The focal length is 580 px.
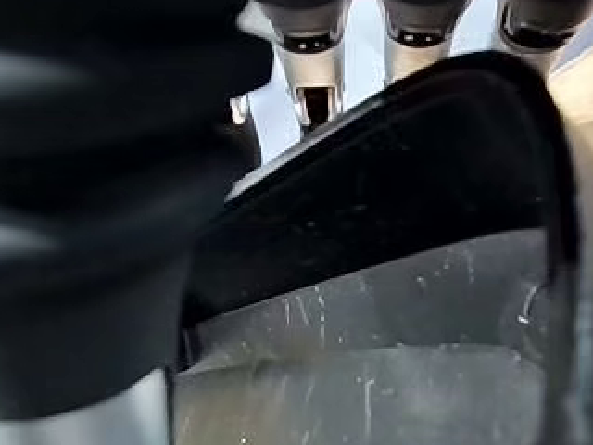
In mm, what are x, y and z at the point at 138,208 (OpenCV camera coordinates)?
(-16, -1, 65)

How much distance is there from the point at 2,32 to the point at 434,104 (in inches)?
3.48

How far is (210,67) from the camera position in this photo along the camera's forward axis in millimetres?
66

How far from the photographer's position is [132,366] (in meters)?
0.076

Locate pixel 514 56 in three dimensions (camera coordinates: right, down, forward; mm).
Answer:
(40, -30, 106)

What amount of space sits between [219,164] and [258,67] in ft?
0.039

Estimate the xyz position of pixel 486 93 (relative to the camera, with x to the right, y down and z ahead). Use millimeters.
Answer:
(37, -25, 113)

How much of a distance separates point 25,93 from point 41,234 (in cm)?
1.4

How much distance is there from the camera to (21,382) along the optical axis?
71mm

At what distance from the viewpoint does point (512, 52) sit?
108mm

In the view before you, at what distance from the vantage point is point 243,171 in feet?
0.250

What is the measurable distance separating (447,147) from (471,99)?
1.7 centimetres

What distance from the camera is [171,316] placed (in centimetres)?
7.8

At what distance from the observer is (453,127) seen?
12.6cm

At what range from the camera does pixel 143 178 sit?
6.5 centimetres

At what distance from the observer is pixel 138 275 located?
6.9 centimetres
